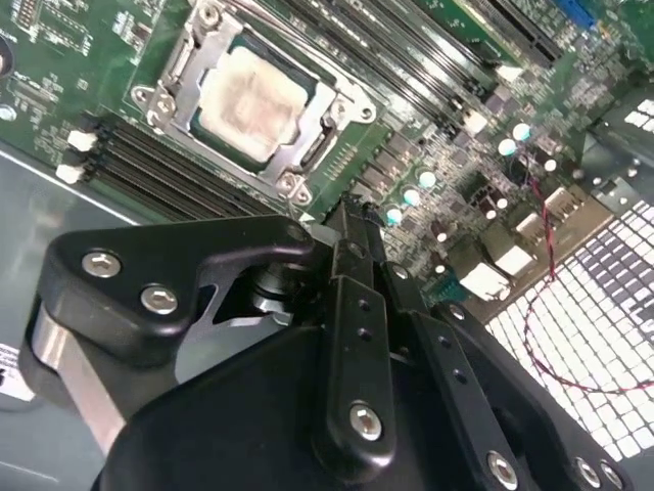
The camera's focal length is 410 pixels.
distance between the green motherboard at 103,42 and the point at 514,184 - 213 mm.
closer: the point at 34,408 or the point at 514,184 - The point at 34,408.
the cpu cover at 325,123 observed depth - 199 mm.
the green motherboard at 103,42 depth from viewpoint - 182 mm.
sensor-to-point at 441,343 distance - 93 mm.
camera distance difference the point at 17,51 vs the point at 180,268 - 106 mm.
